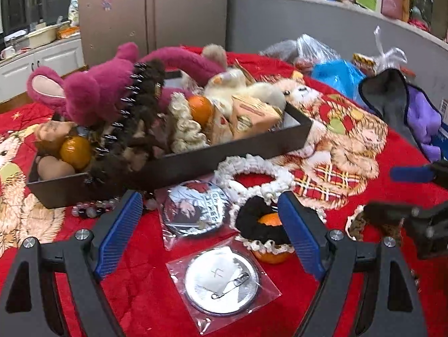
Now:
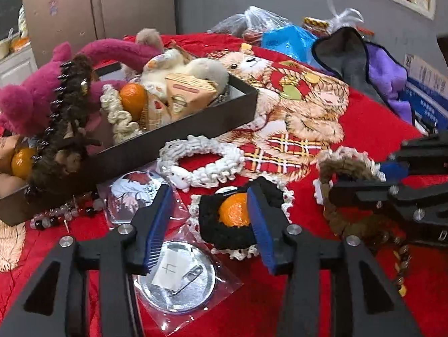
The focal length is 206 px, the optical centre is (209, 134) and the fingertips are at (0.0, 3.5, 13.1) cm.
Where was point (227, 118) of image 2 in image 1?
[282, 143]
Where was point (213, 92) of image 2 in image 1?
[277, 118]
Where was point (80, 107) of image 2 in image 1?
[152, 109]
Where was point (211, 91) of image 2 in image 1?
[275, 116]
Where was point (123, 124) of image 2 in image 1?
[192, 133]
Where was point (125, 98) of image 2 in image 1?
[193, 109]
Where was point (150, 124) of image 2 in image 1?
[213, 137]
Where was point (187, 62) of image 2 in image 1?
[250, 84]
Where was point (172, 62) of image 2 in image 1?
[237, 82]
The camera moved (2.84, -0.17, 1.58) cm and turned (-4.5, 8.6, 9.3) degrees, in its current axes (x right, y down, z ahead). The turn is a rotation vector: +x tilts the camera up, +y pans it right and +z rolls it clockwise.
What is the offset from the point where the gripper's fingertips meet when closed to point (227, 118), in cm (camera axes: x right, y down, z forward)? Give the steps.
In image 1: (282, 143)
Lens distortion: too large to triangulate
Depth by eye ≈ 21.4 cm
Right of the camera = (x - centre x) × depth / focal length = (227 - 209) × 21.4 / 206 = 1.9 cm
Down from the camera = (y - centre y) × depth / focal length = (118 - 134) × 21.4 / 206 = -1.7 cm
From the fingertips = (right, down, depth) - fingertips = (1.9, -1.7, 21.4) - (0.0, 3.5, 13.1) = (1.9, -5.2, 8.3) cm
Between the fingers? no
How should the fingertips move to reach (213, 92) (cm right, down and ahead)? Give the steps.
In image 1: (277, 118)
Lens distortion: too large to triangulate
Depth by eye ≈ 17.9 cm
Right of the camera = (x - centre x) × depth / focal length = (213 - 209) × 17.9 / 206 = 0.3 cm
Down from the camera = (y - centre y) × depth / focal length = (92 - 134) × 17.9 / 206 = -3.6 cm
From the fingertips = (right, down, depth) - fingertips = (0.3, -3.6, 17.9) - (0.0, 3.5, 13.1) = (0.3, -7.1, 4.8) cm
Between the fingers? no
